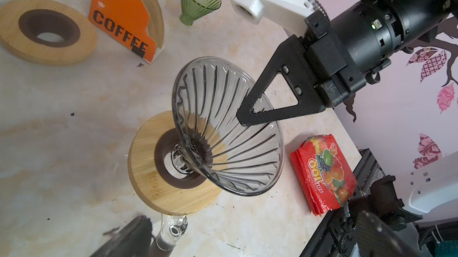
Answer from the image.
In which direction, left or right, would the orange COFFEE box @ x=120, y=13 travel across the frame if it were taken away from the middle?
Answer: left
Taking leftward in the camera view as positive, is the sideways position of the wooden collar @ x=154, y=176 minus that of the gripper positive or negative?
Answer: positive
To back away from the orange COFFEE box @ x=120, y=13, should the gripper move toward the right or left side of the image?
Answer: right
